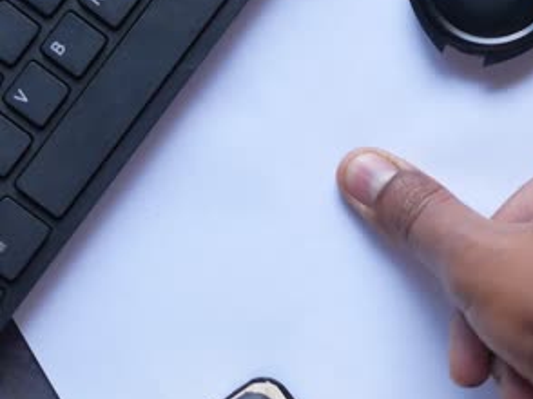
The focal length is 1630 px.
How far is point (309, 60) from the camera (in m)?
0.525
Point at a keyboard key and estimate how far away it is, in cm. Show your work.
Position in the image: (73, 44)
Edges: (58, 64), (87, 24)
Size in the image = √((87 - 58)² + (64 - 24)²) = 49 px
Real size ≈ 1.5 cm
Depth = focal length × real size / size in the image = 1630 × 1.5 / 49 = 49.9 cm
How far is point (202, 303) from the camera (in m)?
0.524
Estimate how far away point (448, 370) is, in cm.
52.8
